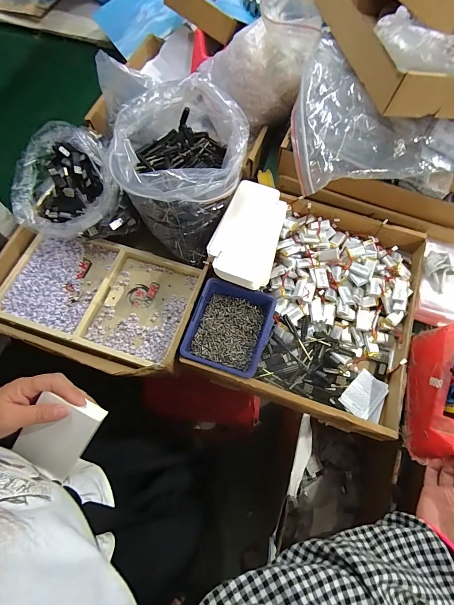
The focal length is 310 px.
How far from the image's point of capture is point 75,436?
0.37 meters

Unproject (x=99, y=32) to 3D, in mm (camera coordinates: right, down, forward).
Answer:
(-357, -761, 921)

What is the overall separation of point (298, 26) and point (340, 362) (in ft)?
1.88

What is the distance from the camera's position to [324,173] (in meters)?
0.50

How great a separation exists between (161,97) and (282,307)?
0.39 metres

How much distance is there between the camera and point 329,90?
0.52m

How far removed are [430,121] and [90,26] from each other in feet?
3.24

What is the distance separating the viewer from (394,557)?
30.9cm

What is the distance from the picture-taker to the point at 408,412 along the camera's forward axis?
1.603 ft

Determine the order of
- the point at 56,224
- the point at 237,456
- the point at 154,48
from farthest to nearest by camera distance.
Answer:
the point at 237,456 > the point at 154,48 > the point at 56,224

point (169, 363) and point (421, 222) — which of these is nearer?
point (169, 363)

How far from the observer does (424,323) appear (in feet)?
1.78

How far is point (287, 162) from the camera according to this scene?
0.60 metres

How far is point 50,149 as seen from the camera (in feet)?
1.99

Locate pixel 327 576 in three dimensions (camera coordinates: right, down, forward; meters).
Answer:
(0.092, 0.251, 0.274)

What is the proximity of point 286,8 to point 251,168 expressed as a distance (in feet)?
0.97

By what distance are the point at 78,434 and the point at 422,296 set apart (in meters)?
0.57

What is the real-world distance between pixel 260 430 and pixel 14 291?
936 millimetres

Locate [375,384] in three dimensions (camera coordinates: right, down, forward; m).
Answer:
(0.248, 0.138, 0.503)

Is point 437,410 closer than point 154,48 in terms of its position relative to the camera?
Yes

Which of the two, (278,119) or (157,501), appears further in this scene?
(278,119)

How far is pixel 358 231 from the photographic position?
60.0 cm

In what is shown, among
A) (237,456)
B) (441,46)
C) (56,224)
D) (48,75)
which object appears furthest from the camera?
(237,456)
